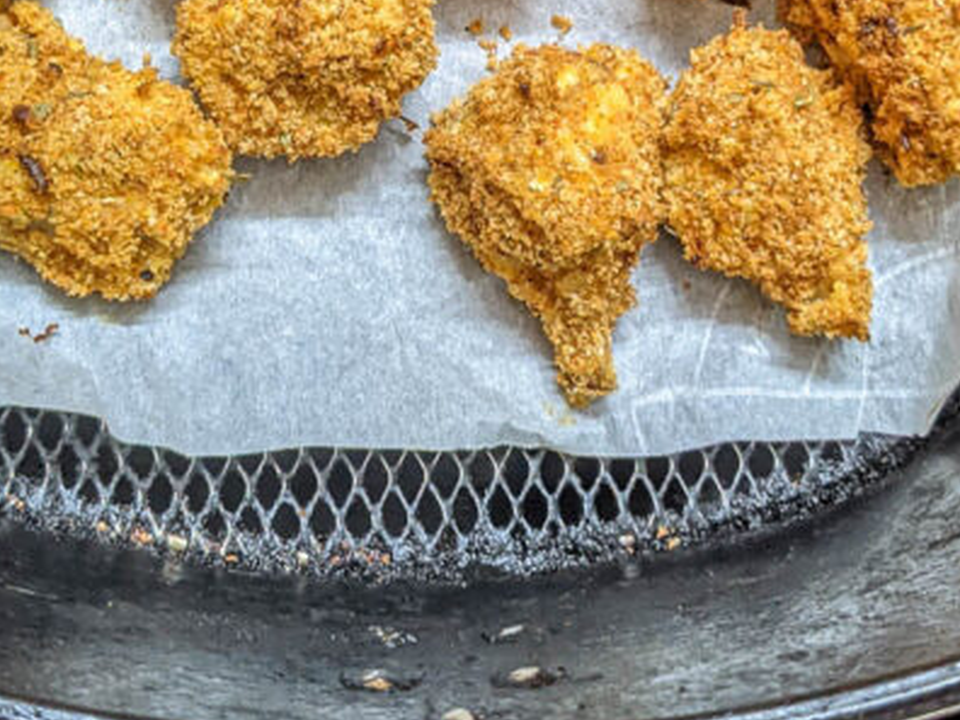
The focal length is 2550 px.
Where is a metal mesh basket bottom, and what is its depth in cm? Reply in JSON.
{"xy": [168, 481], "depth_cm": 38.2}
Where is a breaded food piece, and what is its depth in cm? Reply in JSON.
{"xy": [556, 192], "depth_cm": 36.9}
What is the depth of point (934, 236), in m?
0.385
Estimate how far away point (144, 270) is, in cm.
37.7
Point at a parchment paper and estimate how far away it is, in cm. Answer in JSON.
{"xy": [372, 231], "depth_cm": 38.6}
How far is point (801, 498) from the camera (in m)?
0.380
